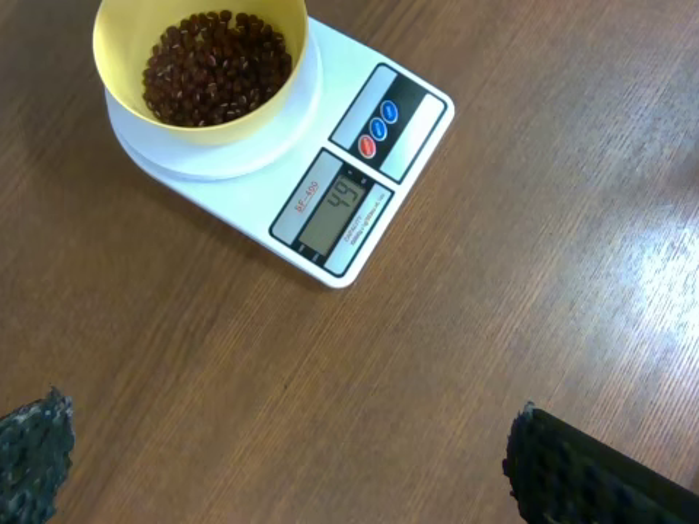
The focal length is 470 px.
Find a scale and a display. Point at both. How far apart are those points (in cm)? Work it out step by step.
Scale: pixel (307, 184), depth ~ 30.4 cm
Display: pixel (344, 198), depth ~ 30.4 cm
Difference across the image ~ 2.5 cm
Depth difference = 30.4 - 30.4 = 0.0 cm
Total distance = sqrt(difference across the image**2 + depth difference**2) = sqrt(2.5**2 + 0.0**2) = 2.5 cm
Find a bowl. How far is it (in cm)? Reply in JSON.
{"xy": [133, 21], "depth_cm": 28.2}
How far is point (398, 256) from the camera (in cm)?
31.4
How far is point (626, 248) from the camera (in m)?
0.308
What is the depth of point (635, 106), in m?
0.328
